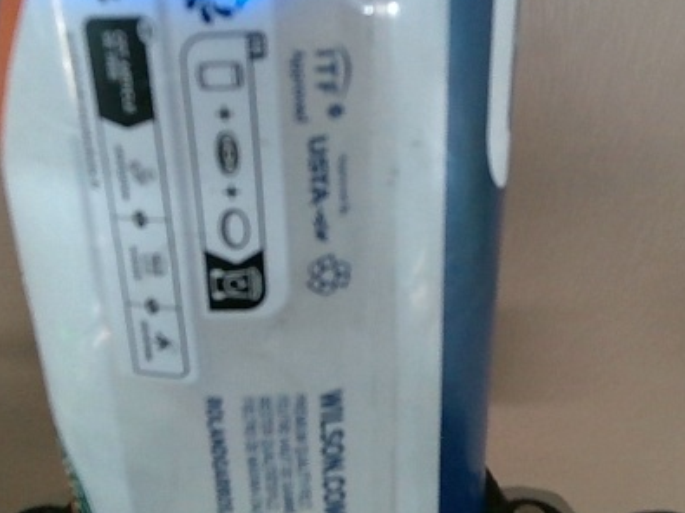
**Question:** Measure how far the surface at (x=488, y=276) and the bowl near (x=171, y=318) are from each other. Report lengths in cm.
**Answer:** No bowl in view.

